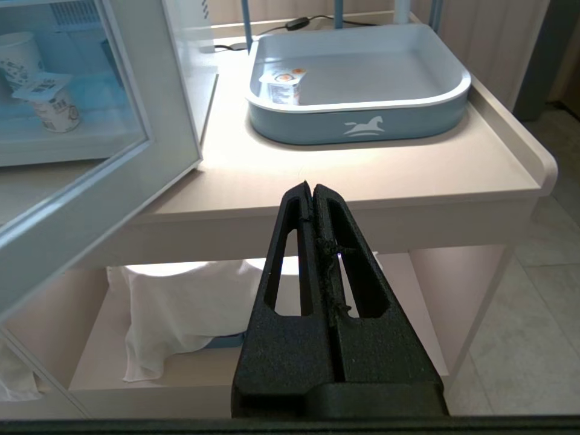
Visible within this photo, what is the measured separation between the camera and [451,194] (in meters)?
0.467

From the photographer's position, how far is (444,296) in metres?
0.798

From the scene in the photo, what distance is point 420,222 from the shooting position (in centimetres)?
49.8

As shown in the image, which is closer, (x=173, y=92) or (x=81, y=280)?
(x=173, y=92)

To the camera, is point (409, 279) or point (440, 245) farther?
point (409, 279)

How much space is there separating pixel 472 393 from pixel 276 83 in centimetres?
108.9

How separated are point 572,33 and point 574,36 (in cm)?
2.6

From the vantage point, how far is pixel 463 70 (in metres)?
0.583

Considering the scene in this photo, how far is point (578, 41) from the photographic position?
206.6cm

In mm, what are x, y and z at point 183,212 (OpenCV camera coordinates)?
(-132, -6, 474)

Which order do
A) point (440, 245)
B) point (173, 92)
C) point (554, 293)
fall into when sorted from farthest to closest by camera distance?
point (554, 293) → point (440, 245) → point (173, 92)

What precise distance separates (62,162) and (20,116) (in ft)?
0.346

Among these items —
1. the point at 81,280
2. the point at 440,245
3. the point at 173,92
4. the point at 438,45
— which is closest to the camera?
the point at 173,92

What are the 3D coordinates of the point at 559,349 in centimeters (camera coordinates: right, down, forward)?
(85.8, 42.1, 125.5)

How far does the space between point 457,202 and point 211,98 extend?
45.2 cm

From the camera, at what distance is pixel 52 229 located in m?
0.375

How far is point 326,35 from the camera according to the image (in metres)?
0.786

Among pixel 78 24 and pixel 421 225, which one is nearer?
pixel 421 225

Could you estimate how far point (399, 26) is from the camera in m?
0.781

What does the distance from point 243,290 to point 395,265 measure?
456 mm

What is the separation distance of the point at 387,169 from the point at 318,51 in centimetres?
40.8

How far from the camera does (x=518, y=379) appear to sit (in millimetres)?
1192

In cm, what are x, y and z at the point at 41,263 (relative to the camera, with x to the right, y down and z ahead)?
(-24.5, 4.5, 37.2)
